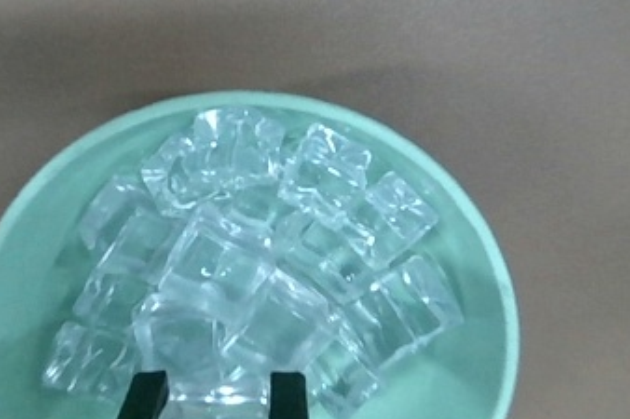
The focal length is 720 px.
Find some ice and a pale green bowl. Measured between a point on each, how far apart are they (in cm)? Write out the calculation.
Ice: at (328, 164), depth: about 18.7 cm
Pale green bowl: at (440, 412), depth: about 19.1 cm
Difference in the image plane: about 7.3 cm
Depth difference = 19.1 - 18.7 = 0.4 cm
Straight-line distance = sqrt(difference in the image plane^2 + depth difference^2) = sqrt(7.3^2 + 0.4^2) = 7.3 cm
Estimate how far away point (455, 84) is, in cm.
21.1
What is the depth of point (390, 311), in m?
0.195
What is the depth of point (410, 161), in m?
0.166
